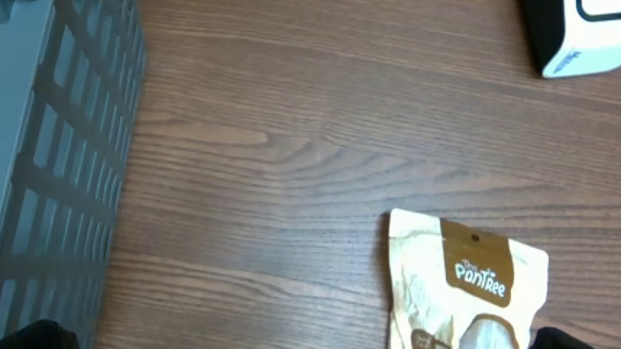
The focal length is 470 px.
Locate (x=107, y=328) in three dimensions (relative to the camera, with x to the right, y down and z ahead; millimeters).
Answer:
(-162, 123, 368)

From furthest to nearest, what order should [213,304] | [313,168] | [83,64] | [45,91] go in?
[313,168] → [213,304] → [83,64] → [45,91]

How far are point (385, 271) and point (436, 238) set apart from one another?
52mm

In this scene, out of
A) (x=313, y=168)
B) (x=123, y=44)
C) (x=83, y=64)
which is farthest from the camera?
(x=313, y=168)

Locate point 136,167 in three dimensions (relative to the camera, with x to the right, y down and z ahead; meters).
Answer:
(-0.149, -0.006, 0.399)

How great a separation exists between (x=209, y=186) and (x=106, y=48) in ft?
0.531

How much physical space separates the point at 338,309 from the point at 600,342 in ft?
0.774

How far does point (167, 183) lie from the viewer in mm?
399

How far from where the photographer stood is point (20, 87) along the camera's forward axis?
0.155 m

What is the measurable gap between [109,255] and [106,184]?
0.238 ft

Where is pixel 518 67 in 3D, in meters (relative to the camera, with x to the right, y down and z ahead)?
(0.203, -0.104, 0.463)

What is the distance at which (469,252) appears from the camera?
38.9cm

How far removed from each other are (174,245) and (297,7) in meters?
0.247

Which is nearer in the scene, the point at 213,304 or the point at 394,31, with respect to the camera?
the point at 213,304

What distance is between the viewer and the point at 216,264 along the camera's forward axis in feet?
1.279

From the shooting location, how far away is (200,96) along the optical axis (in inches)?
16.50

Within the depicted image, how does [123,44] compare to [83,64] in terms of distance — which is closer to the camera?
[83,64]

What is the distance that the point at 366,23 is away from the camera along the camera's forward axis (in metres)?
0.454

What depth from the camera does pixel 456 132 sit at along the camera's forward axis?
0.441m

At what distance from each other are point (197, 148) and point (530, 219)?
30.7 centimetres

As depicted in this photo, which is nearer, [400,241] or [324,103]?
[400,241]

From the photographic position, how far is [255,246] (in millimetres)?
397

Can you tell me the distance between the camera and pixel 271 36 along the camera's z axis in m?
0.440
